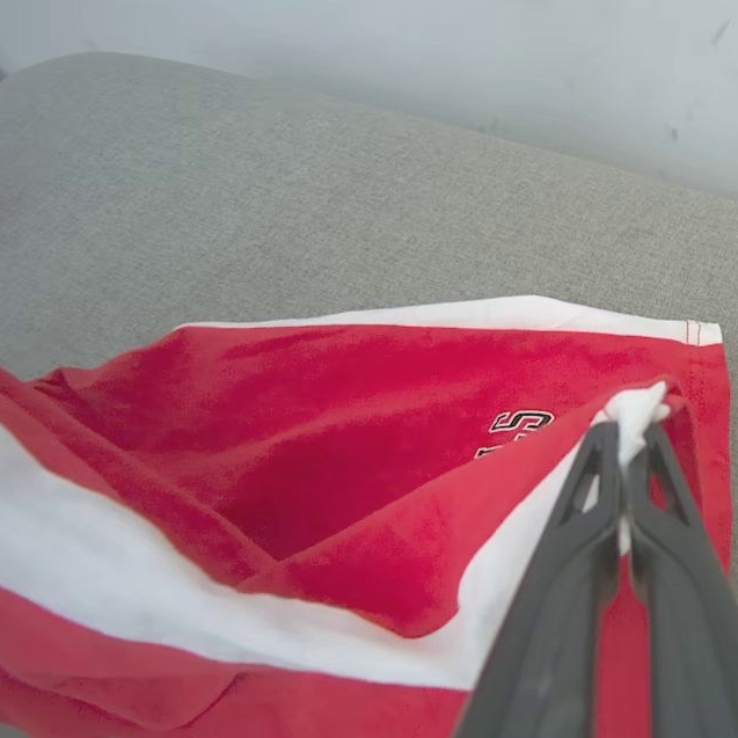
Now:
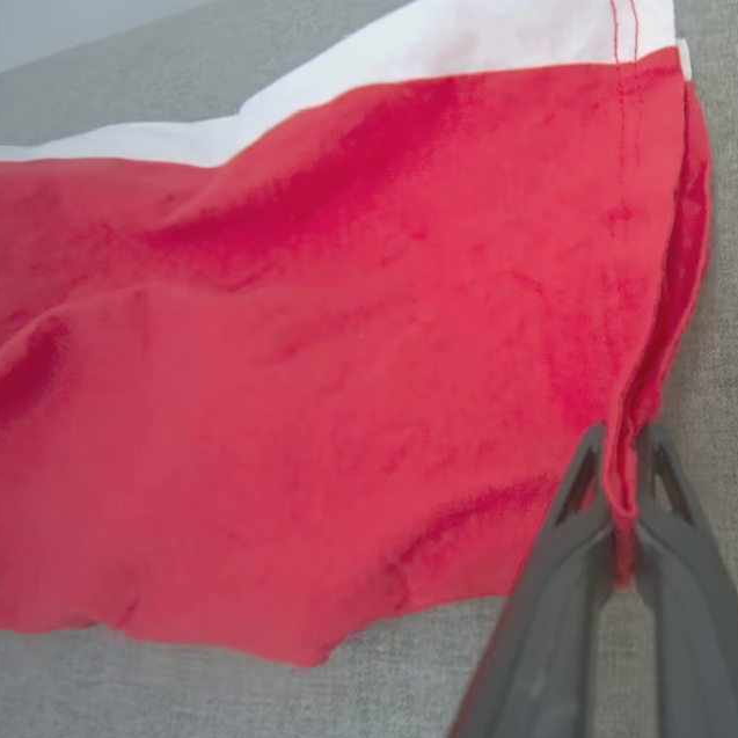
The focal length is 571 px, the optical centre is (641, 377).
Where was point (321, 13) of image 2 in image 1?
[522, 250]
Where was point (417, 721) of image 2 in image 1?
out of view
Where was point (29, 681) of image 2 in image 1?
out of view
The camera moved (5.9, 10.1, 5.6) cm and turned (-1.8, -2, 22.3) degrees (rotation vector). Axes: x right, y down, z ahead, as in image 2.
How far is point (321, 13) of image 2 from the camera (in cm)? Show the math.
Same point in image 1: (522, 250)
Lens distortion: too large to triangulate
Depth by eye ≈ 22.4 cm
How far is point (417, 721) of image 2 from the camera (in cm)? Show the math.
Same point in image 1: out of view, so can't triangulate
Depth by eye ≈ 11.4 cm
